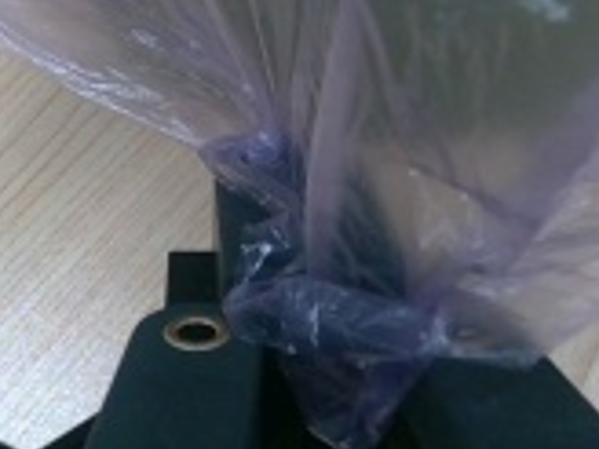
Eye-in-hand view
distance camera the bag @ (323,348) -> about 7.8 cm
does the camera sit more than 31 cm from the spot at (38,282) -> nope
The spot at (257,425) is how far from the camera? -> about 6.5 cm
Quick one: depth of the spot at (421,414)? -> about 7.3 cm
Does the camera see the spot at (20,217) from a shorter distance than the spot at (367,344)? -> nope
